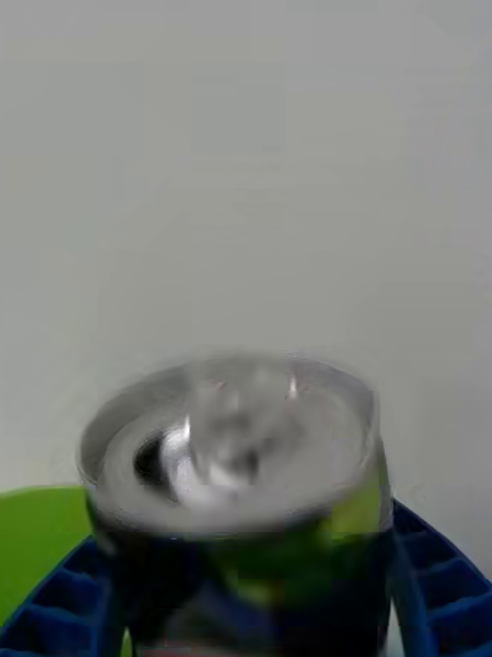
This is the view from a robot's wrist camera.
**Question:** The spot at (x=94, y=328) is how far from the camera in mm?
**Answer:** Roughly 466 mm.

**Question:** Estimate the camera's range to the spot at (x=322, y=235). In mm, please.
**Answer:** Roughly 331 mm.

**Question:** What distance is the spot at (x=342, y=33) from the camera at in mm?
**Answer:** Roughly 285 mm.

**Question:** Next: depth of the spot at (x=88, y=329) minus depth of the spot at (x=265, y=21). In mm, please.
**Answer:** Roughly 167 mm.

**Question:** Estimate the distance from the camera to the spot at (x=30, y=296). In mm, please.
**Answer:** Roughly 496 mm.

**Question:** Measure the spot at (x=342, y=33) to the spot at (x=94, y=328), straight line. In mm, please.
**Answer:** Roughly 287 mm.

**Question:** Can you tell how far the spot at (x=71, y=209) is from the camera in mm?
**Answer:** Roughly 432 mm.

